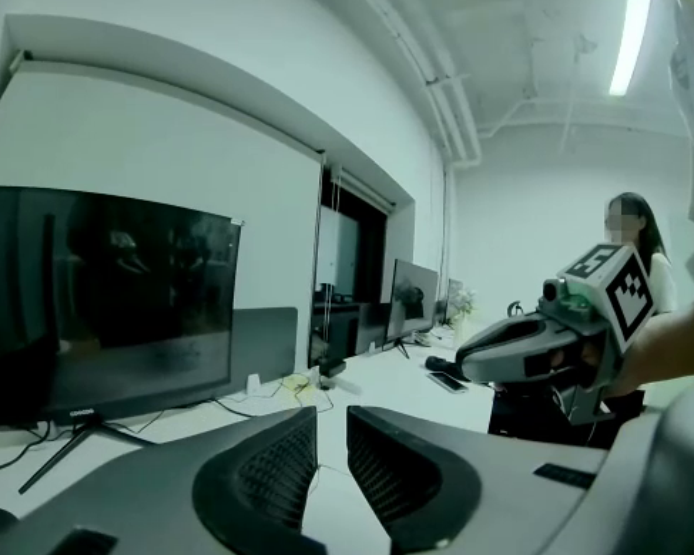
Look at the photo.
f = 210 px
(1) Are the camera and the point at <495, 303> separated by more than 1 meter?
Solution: Yes.
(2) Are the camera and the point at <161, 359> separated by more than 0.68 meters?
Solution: No.
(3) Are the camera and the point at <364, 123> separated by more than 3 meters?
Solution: No.
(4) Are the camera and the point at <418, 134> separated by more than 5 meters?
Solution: No.
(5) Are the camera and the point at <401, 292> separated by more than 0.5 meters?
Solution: Yes.
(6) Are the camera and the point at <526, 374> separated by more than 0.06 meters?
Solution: Yes.
